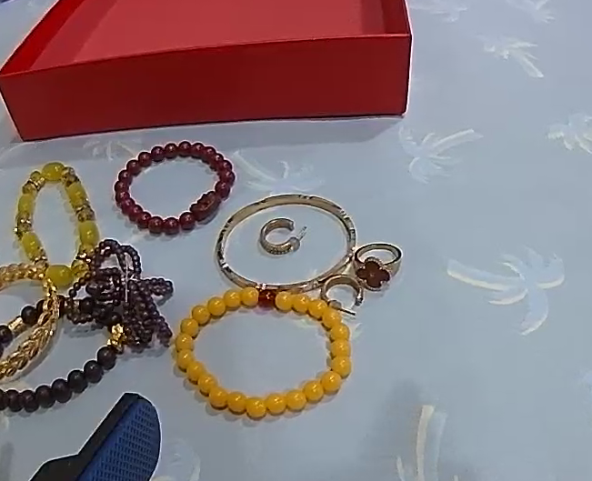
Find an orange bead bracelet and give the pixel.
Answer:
[262,354]

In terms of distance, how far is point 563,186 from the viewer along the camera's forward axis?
261 mm

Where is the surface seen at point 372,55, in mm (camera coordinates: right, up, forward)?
(37, 95, 277)

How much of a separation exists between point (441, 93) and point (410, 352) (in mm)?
176

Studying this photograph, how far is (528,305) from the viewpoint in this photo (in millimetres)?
219

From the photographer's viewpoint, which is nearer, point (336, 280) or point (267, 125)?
point (336, 280)

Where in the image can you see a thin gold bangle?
[287,239]

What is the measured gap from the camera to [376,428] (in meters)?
0.193

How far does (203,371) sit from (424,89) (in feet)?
0.696

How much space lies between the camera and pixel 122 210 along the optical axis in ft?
0.913

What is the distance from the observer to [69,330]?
0.234m

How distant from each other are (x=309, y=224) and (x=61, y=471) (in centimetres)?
18.6

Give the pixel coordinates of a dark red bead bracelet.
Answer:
[175, 189]

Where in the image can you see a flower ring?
(378,263)

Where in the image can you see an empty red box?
[221,36]

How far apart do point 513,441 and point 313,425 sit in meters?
0.073

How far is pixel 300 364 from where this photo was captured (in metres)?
0.214

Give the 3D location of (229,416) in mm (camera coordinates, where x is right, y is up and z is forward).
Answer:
(-26, -65, 202)

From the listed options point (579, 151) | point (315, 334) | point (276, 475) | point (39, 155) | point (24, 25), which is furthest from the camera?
point (24, 25)

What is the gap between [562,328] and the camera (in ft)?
0.689

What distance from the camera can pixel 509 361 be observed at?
0.204m

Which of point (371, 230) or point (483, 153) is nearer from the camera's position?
point (371, 230)
